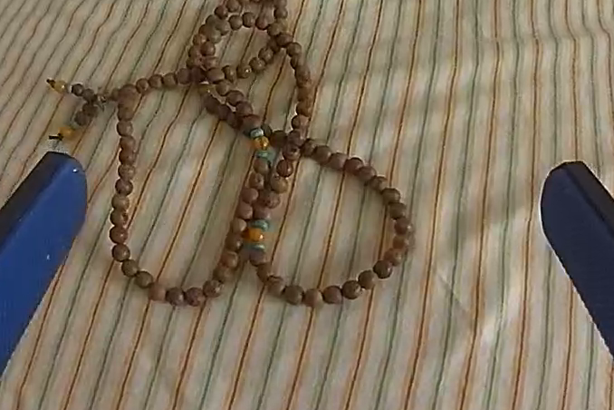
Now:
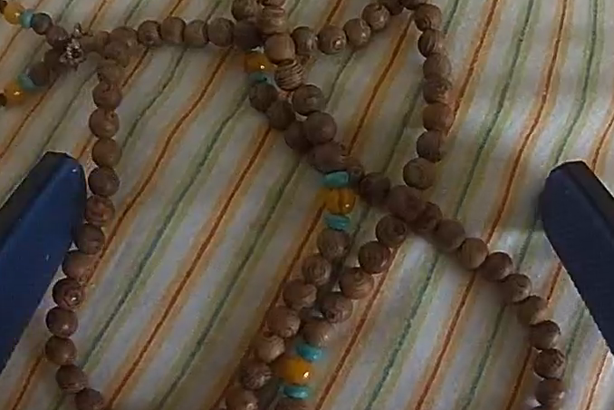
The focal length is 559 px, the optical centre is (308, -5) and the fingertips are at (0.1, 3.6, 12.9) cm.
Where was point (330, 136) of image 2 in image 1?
[250, 112]
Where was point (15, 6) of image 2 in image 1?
[60, 82]
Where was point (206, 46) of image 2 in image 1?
[176, 86]
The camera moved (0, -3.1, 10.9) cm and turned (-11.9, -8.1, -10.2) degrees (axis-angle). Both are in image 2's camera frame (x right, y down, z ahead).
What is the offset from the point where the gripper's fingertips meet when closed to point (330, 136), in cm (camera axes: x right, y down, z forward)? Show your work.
Same point in image 1: (250, 112)
Lens distortion: small
Corrected for the turn = (250, 112) rotated by (11.9, 8.1, 10.2) degrees = (320, -11)
Disparity in y = -11 - 136 = -147 px
Pixels from centre = -11 - (-5) = -6 px
Depth = (focal length · move down - pixels from centre · move ahead) / disparity = (559 · (-3.1) - (-6) · 10.9) / (-147) = (-1732.9 - (-65.4)) / (-147) = -1667.5 / (-147) = 11.3 cm
Right of the camera = (x - centre x) · depth / focal length = (330 - 308) · 11.3 / 559 = 0.4 cm
Down from the camera = (y - centre y) · depth / focal length = (136 - (-5)) · 11.3 / 559 = 2.9 cm
Offset = (right, down, depth) - fingertips = (0.4, 2.9, 11.3) - (0.1, 3.6, 12.9) = (0.3, -0.7, -1.6) cm
Between the fingers? maybe
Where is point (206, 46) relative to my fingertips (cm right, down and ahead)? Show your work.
Same point in image 1: (176, 86)
Lens distortion: small
Corrected for the turn = (176, 86) rotated by (11.9, 8.1, 10.2) degrees = (255, -48)
Disparity in y = -48 - 46 = -94 px
Pixels from centre = -48 - (-5) = -43 px
Depth = (focal length · move down - pixels from centre · move ahead) / disparity = (559 · (-3.1) - (-43) · 10.9) / (-94) = (-1732.9 - (-468.7)) / (-94) = -1264.2 / (-94) = 13.4 cm
Right of the camera = (x - centre x) · depth / focal length = (206 - 308) · 13.4 / 559 = -2.4 cm
Down from the camera = (y - centre y) · depth / focal length = (46 - (-5)) · 13.4 / 559 = 1.2 cm
Offset = (right, down, depth) - fingertips = (-2.4, 1.2, 13.4) - (0.1, 3.6, 12.9) = (-2.5, -2.4, 0.5) cm
Between the fingers? no
